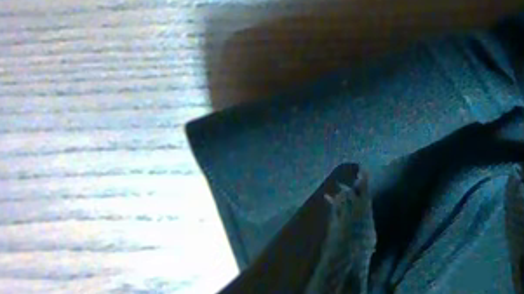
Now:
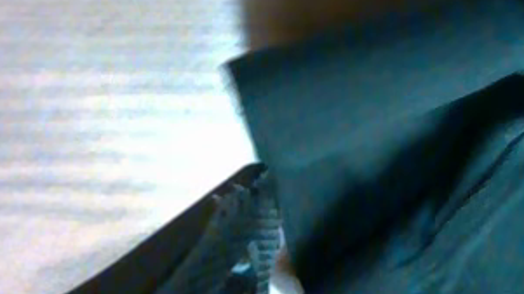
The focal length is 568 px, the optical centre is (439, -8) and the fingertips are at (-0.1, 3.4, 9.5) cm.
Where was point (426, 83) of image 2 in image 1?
[383, 137]
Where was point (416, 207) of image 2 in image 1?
[379, 260]
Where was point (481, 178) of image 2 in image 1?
[439, 228]
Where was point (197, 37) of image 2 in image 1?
[162, 98]
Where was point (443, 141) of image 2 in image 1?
[405, 194]
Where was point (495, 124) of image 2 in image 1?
[451, 175]
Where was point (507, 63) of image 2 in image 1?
[463, 114]
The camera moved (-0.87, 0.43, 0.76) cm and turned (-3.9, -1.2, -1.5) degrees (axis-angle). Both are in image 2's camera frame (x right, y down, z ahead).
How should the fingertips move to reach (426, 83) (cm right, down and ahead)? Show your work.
Same point in image 1: (383, 137)
Lens distortion: small
Corrected for the turn = (383, 137) rotated by (3.9, 1.2, 1.5) degrees = (393, 95)
Disparity in x = 393 - 426 = -33 px
Pixels from centre = 393 - 439 = -46 px
Depth = (focal length * move right - pixels from centre * move ahead) / disparity = (568 * (-0.87) - (-46) * 0.76) / (-33) = (-494.16 - (-34.96)) / (-33) = -459.2 / (-33) = 13.9 cm
Right of the camera = (x - centre x) * depth / focal length = (426 - 439) * 13.9 / 568 = -0.3 cm
Down from the camera = (y - centre y) * depth / focal length = (83 - (-8)) * 13.9 / 568 = 2.2 cm
From the fingertips = (right, down, depth) - fingertips = (-0.3, 2.2, 13.9) - (-0.1, 3.4, 9.5) = (-0.2, -1.2, 4.4) cm
Would the fingertips close on that exact spot? no
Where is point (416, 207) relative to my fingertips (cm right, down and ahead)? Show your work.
Same point in image 1: (379, 260)
Lens distortion: small
Corrected for the turn = (379, 260) rotated by (3.9, 1.2, 1.5) degrees = (386, 212)
Disparity in x = 386 - 416 = -30 px
Pixels from centre = 386 - 439 = -53 px
Depth = (focal length * move right - pixels from centre * move ahead) / disparity = (568 * (-0.87) - (-53) * 0.76) / (-30) = (-494.16 - (-40.28)) / (-30) = -453.88 / (-30) = 15.1 cm
Right of the camera = (x - centre x) * depth / focal length = (416 - 439) * 15.1 / 568 = -0.6 cm
Down from the camera = (y - centre y) * depth / focal length = (207 - (-8)) * 15.1 / 568 = 5.7 cm
From the fingertips = (right, down, depth) - fingertips = (-0.6, 5.7, 15.1) - (-0.1, 3.4, 9.5) = (-0.5, 2.3, 5.6) cm
Would the fingertips close on that exact spot? no
